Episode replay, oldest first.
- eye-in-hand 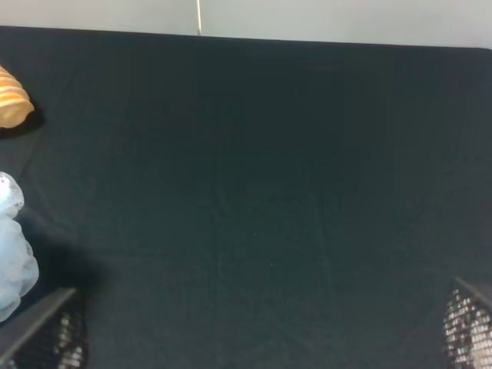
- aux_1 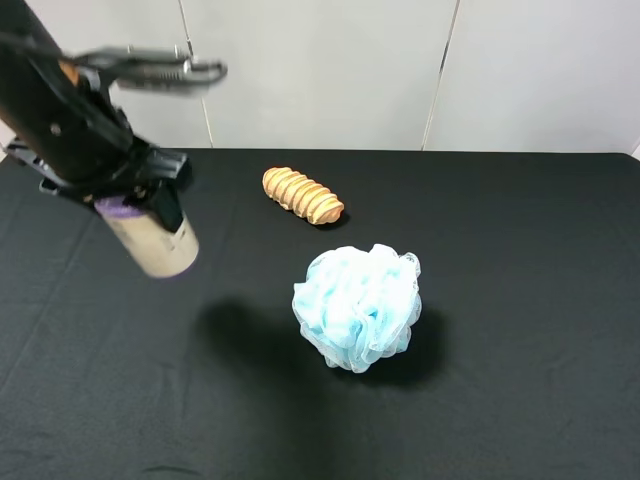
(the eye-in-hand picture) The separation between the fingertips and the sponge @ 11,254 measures 11.1 inches.
